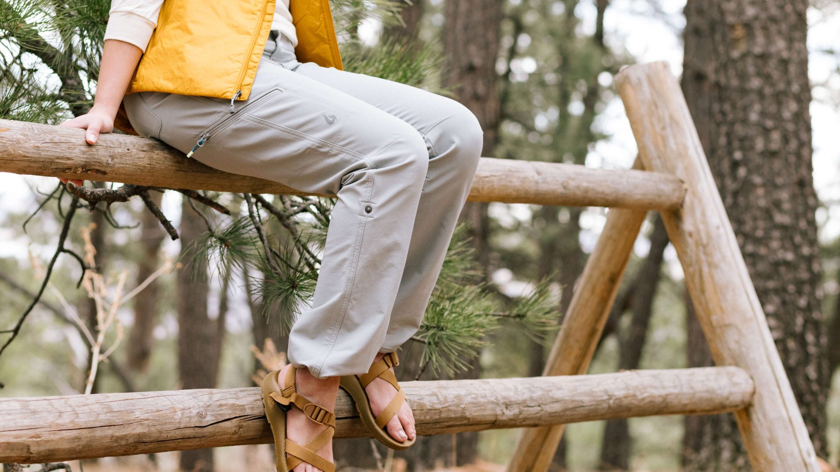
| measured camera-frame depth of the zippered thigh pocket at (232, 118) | 1.70 m |
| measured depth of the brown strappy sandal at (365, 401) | 1.77 m |
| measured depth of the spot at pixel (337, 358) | 1.65 m |
